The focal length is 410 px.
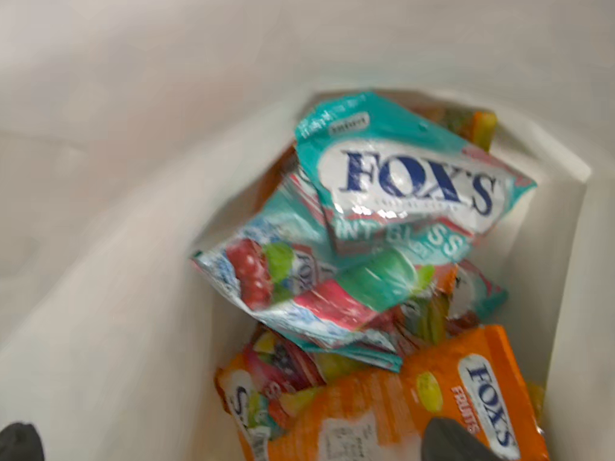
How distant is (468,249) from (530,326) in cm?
8.5

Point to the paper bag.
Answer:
(102, 165)

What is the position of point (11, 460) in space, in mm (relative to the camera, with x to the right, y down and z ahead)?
(-59, 43, 74)

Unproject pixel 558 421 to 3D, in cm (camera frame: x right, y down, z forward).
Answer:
(11.7, 8.6, 22.8)

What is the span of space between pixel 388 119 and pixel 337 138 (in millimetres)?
26

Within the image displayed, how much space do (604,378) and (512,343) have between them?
0.075m

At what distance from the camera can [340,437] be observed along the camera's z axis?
0.740ft

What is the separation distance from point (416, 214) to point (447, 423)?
125mm

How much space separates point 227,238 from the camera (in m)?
0.224

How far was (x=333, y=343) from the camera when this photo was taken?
0.731ft

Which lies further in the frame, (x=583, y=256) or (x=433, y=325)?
(x=433, y=325)

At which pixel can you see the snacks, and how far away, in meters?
[410, 189], 0.208 meters

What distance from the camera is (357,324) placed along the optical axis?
0.212m

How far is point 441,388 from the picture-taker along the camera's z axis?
8.99 inches

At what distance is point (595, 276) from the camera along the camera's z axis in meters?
0.219

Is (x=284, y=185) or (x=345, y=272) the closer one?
(x=345, y=272)

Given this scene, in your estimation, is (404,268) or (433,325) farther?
(433,325)

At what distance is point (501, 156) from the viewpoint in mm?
244

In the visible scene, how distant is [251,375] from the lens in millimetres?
275
